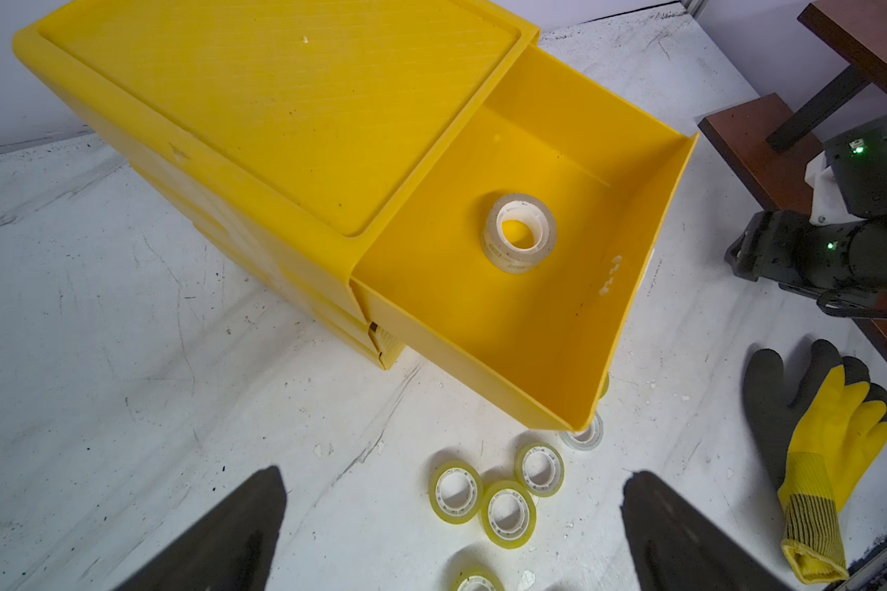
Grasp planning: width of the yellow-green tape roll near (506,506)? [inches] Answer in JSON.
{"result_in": 1.9}
